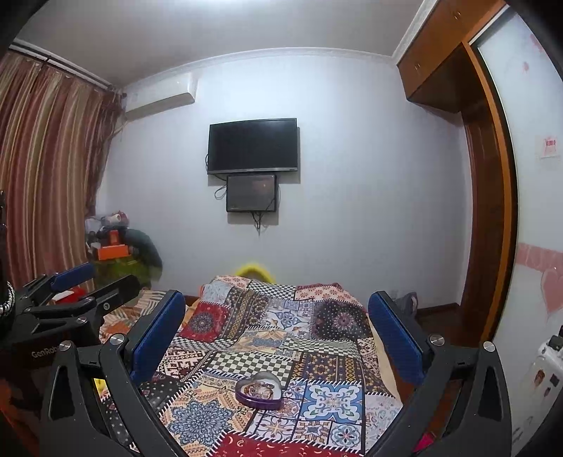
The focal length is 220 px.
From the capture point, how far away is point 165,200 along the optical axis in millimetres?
1807

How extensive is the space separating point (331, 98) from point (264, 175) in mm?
915

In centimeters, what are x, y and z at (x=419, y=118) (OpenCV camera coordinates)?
(135.1, -105.3, 147.4)

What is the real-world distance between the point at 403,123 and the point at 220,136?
5.245 ft

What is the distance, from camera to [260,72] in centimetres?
160.7

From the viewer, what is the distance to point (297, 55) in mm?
1548

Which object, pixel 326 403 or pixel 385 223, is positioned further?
pixel 385 223

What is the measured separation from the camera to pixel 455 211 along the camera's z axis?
4.938 ft

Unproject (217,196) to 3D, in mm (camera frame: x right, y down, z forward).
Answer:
(-469, -298, 1752)

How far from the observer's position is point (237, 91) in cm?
164.9

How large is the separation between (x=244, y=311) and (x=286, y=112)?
1.55 metres

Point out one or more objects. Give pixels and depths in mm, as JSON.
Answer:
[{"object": "quilt", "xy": [282, 316], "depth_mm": 856}]

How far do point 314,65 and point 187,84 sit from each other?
1.18m

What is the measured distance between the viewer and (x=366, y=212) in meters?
1.62

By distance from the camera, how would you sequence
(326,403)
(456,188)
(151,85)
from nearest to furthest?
(326,403)
(456,188)
(151,85)

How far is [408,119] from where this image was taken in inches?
58.75

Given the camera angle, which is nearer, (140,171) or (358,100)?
(358,100)

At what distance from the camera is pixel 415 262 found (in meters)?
1.61
